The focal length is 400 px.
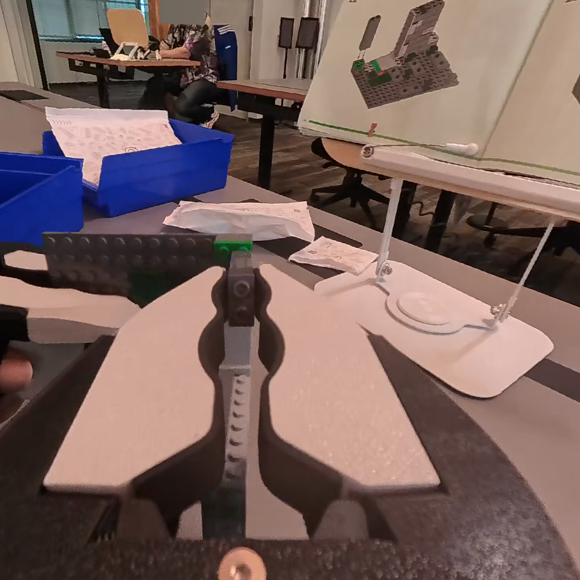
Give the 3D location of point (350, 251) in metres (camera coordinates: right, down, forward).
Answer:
(0.083, -0.056, 0.598)

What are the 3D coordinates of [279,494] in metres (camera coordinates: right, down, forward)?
(-0.002, 0.039, 0.075)

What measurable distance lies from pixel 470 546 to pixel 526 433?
1.128 feet

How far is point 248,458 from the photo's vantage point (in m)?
0.29

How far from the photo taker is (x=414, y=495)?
2.56 inches

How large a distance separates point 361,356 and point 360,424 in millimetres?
19

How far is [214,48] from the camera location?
3.67 metres

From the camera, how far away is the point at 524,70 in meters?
0.36

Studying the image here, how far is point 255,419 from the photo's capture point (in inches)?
12.57

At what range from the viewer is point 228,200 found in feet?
2.47

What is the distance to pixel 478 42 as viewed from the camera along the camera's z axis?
0.37 meters

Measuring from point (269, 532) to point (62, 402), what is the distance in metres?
0.22

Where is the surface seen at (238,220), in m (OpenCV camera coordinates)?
(-0.077, -0.099, 0.563)

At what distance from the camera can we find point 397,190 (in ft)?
1.50

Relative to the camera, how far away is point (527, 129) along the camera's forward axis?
0.35 metres
